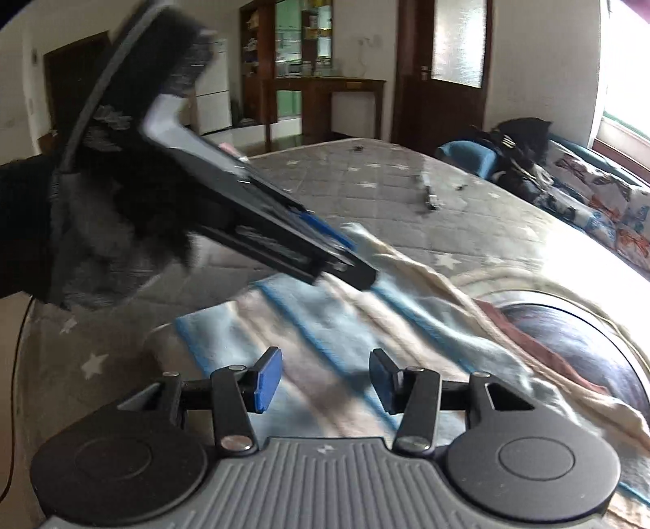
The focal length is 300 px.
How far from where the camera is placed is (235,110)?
417.9cm

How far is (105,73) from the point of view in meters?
0.07

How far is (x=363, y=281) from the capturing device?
0.20 m

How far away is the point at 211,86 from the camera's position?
342.4cm

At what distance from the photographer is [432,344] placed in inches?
7.39

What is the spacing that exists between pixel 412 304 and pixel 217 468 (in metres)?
0.19

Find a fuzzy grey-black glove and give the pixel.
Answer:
(114, 228)

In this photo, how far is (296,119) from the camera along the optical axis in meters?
4.08

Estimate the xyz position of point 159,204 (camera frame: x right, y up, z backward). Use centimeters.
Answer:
(-7.2, 3.4, -11.5)

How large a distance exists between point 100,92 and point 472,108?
2478 mm

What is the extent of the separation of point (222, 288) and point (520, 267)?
0.978 ft

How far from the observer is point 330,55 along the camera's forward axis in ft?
8.24

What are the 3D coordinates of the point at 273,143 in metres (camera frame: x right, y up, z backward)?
(-0.568, 1.538, -3.101)

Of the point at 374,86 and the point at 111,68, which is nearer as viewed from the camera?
the point at 111,68

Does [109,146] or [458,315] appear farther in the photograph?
[458,315]

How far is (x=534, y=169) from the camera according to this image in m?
1.14

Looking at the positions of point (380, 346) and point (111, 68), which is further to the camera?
point (380, 346)

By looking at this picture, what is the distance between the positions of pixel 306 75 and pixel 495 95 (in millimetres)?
1642
